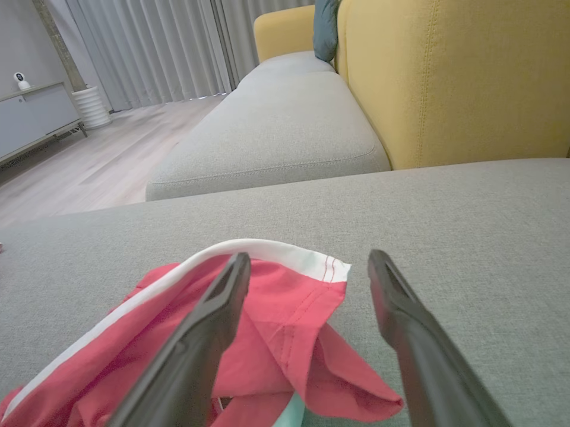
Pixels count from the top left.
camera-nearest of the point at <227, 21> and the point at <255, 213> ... the point at <255, 213>
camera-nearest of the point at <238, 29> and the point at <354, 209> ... the point at <354, 209>
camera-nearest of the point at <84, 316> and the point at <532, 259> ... the point at <532, 259>
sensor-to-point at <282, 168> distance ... 62 centimeters
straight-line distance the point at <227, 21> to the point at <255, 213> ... 366 centimeters
